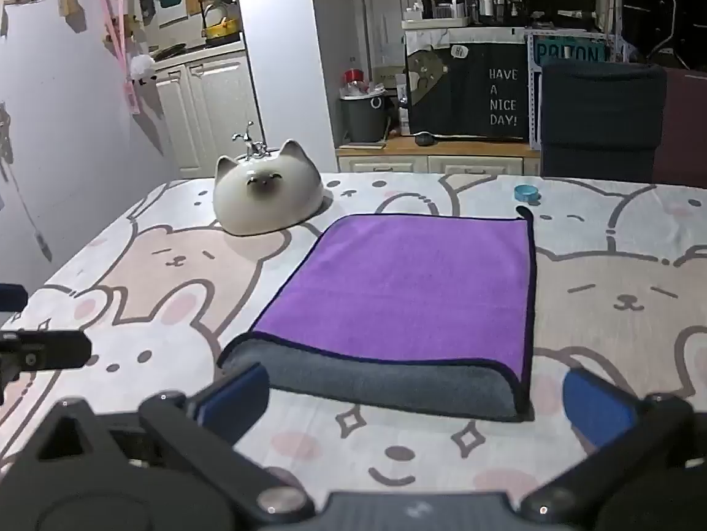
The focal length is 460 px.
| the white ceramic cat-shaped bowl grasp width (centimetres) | 11.5 |
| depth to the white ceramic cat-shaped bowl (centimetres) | 64.5 |
